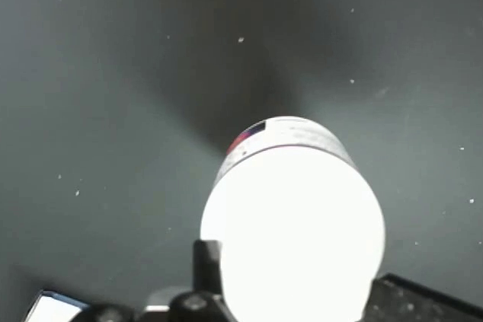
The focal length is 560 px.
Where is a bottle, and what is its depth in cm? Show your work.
Position in the image: (292, 214)
Opposite edges: (221, 259), (376, 199)
Size in pixels = √((376 − 221)² + (259 − 199)²) = 166 px
Real size ≈ 4.7 cm
Depth = focal length × real size / size in pixels = 560 × 4.7 / 166 = 15.9 cm
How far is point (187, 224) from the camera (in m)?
0.320
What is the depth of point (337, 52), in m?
0.283
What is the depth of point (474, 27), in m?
0.277
